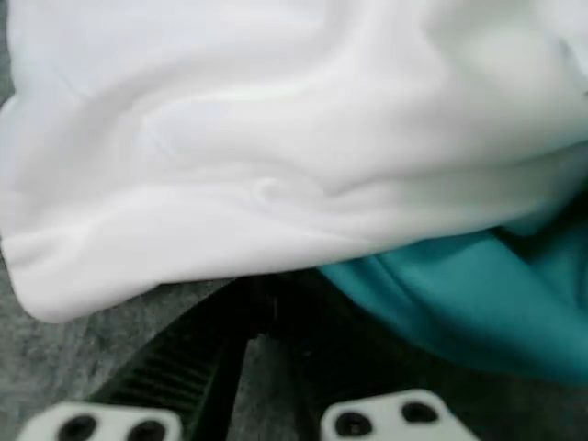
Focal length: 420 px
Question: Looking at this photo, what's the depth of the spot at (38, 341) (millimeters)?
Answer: Around 138 millimeters.

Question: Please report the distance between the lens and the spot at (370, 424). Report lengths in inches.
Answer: Around 2.8 inches.

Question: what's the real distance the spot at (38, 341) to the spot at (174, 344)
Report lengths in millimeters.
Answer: Around 72 millimeters.

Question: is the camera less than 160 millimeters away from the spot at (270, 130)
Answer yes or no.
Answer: Yes.

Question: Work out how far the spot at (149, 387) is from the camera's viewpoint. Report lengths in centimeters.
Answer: Around 8.2 centimeters.

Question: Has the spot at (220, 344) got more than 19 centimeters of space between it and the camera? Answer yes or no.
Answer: No.

